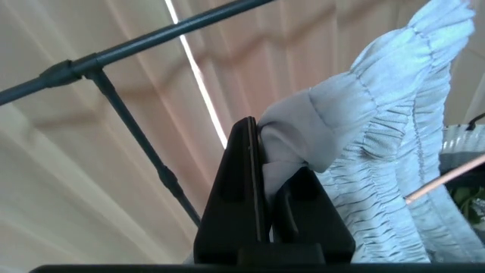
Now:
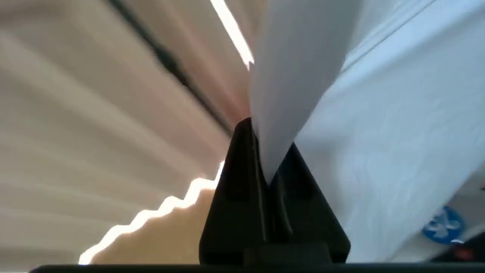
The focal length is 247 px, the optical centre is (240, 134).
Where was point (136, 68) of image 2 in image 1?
[138, 167]
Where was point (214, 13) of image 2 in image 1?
[213, 136]
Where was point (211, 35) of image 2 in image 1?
[207, 150]
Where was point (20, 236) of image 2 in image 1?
out of view
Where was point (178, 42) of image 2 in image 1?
[179, 151]
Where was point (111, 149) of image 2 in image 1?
[90, 233]
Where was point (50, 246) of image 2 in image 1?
out of view
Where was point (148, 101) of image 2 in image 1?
[140, 194]
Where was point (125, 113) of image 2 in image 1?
[116, 203]
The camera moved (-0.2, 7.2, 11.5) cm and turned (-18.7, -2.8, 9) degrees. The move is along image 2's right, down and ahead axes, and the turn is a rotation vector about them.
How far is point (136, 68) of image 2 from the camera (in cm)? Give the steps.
In image 1: (138, 167)
Lens distortion: small
With the camera's turn undone = (138, 167) rotated by (18.7, 2.8, -9) degrees = (152, 101)
Parallax in y = 101 - 68 = 33 px
Pixels from centre = 101 - 134 = -33 px
Depth = (focal length * move down - pixels from centre * move ahead) / parallax = (247 * 7.2 - (-33) * 11.5) / 33 = (1778.4 - (-379.5)) / 33 = 2157.9 / 33 = 65.4 cm
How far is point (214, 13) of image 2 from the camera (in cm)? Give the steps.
In image 1: (213, 136)
Lens distortion: small
With the camera's turn undone = (213, 136) rotated by (18.7, 2.8, -9) degrees = (218, 57)
Parallax in y = 57 - 13 = 44 px
Pixels from centre = 57 - 134 = -77 px
Depth = (focal length * move down - pixels from centre * move ahead) / parallax = (247 * 7.2 - (-77) * 11.5) / 44 = (1778.4 - (-885.5)) / 44 = 2663.9 / 44 = 60.5 cm
